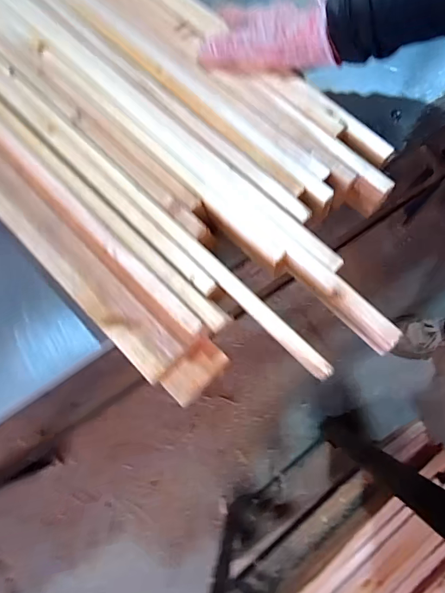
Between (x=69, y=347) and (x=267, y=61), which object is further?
(x=69, y=347)

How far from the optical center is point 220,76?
40.1 cm

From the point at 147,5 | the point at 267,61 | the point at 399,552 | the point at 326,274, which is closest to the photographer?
the point at 326,274

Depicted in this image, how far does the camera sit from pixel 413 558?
559mm

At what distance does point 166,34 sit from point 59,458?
103.2 centimetres

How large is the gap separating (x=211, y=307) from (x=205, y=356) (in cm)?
5.7

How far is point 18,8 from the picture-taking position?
44.1cm

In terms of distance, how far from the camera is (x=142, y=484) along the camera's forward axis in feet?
3.571

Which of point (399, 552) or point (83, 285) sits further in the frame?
point (399, 552)

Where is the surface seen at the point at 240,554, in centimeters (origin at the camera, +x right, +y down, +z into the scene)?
(4.4, 48.6, 83.2)

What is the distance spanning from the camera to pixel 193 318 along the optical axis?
351 millimetres

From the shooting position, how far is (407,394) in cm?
108.3

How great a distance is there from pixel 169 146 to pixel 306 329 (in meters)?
0.819

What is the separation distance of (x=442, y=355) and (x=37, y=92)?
3.674 ft

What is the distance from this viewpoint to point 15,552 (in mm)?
1059

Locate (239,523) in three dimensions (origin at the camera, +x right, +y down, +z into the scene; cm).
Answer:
(4.7, 49.0, 95.0)

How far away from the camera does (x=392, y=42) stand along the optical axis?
13.97 inches

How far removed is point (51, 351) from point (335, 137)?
47.6cm

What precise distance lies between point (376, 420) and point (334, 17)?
39.08 inches

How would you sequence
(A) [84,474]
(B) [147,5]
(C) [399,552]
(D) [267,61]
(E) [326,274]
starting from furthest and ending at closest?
(A) [84,474] > (C) [399,552] > (B) [147,5] > (D) [267,61] > (E) [326,274]

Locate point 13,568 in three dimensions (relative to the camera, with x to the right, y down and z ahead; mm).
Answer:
(-472, 615, 1045)

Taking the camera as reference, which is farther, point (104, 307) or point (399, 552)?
point (399, 552)

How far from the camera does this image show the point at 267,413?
108.8 cm
